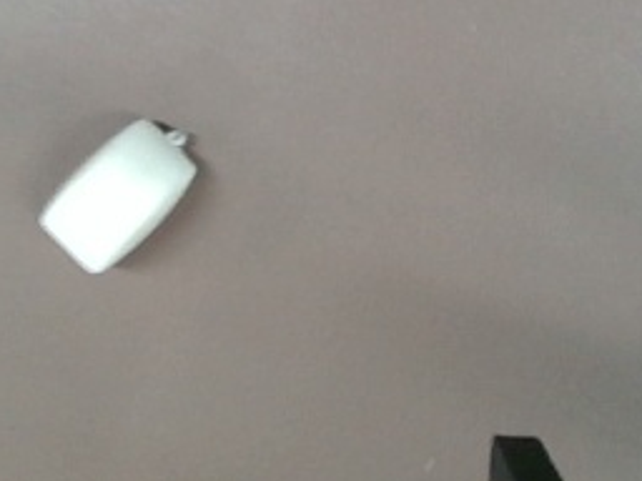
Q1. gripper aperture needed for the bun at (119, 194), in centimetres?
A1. 4.0 centimetres

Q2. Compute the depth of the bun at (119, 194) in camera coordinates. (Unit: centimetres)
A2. 38.5 centimetres

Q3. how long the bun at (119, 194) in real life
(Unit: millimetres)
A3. 68 millimetres

